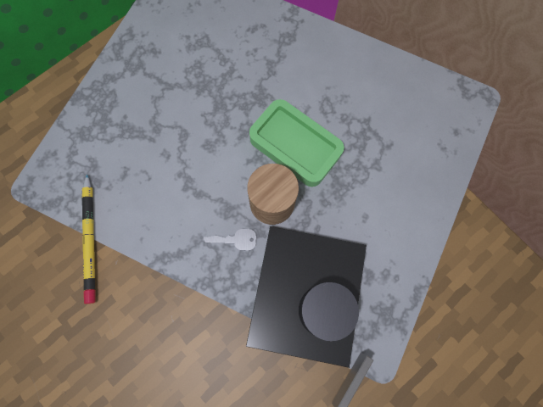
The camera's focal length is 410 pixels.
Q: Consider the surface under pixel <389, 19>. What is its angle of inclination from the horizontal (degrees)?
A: 90 deg
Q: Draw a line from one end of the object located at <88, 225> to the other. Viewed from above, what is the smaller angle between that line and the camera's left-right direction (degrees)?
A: 83 deg
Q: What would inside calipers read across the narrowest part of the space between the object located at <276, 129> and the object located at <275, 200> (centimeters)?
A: 1.4 cm
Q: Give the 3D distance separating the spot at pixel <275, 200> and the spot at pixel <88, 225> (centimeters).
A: 19.8 cm
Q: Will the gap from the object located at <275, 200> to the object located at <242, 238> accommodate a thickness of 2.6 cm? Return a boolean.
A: false
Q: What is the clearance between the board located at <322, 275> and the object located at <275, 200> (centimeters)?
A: 0.5 cm
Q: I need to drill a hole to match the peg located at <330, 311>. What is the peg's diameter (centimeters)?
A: 5.0 cm
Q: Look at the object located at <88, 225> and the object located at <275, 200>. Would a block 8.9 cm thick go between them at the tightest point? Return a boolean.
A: true
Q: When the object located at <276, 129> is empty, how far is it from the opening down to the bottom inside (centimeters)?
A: 1.0 cm
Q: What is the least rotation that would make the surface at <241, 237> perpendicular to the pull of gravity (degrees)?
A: 0 deg
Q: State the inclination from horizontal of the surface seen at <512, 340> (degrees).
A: 0 deg
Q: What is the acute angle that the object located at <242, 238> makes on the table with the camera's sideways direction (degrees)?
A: 2 deg
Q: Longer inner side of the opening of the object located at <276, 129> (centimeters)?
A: 7.9 cm
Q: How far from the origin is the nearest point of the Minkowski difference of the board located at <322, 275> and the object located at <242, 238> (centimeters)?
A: 1.1 cm
